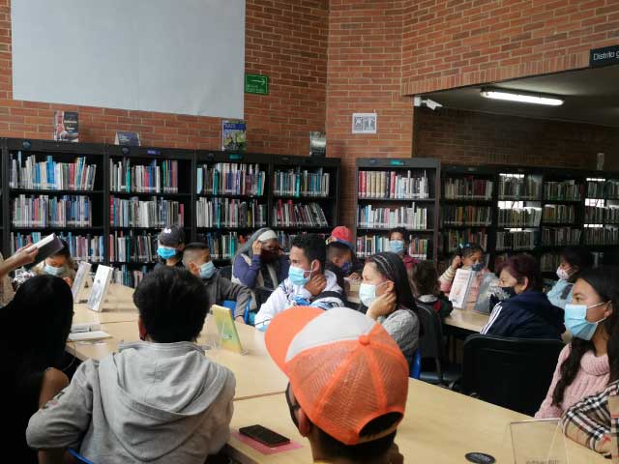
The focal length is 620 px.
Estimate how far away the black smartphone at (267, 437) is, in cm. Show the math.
Edges: (243, 426), (285, 445)
Physical span across the line of sight ≈ 15.6 cm
Apparent span = √((285 - 243)² + (445 - 426)²) = 46 px
Depth = focal length · physical span / apparent span = 620 · 15.6 / 46 = 210.3 cm
